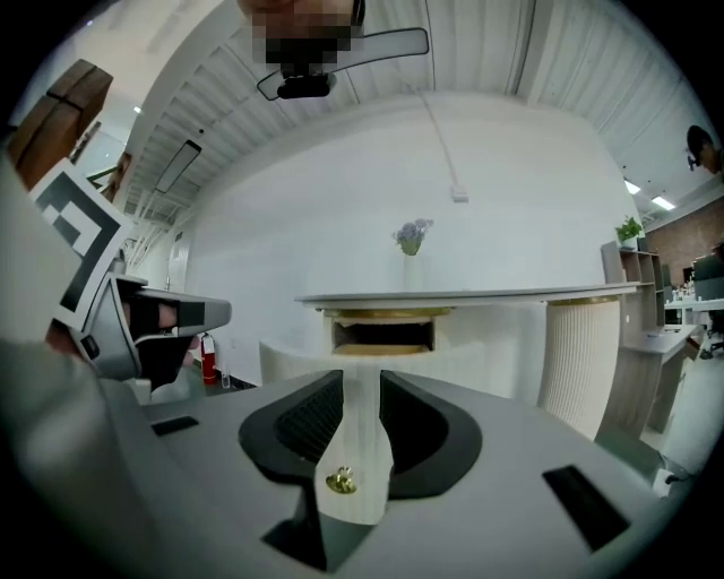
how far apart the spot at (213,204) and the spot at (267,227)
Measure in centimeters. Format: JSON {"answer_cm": 137.2}
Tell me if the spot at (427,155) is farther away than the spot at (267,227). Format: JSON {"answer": false}
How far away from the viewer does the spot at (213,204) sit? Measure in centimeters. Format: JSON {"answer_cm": 165.8}
